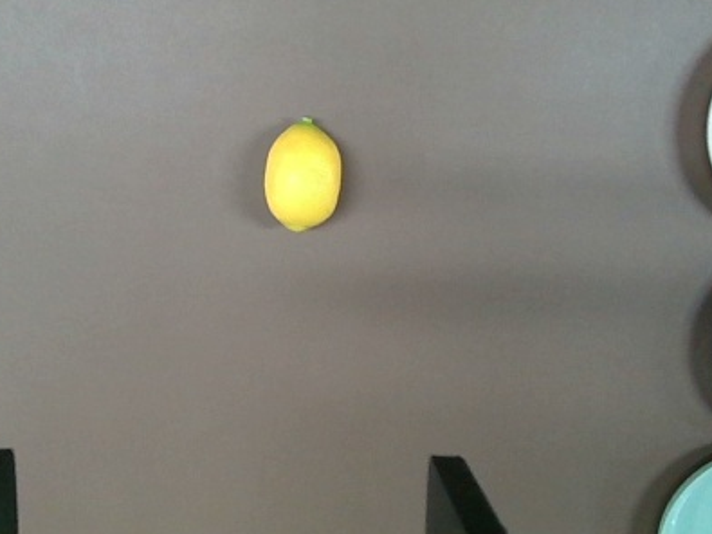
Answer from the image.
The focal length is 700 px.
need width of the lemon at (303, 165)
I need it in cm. 6.0 cm
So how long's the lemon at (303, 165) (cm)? 9.2 cm
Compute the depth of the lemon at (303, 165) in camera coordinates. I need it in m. 0.556 m
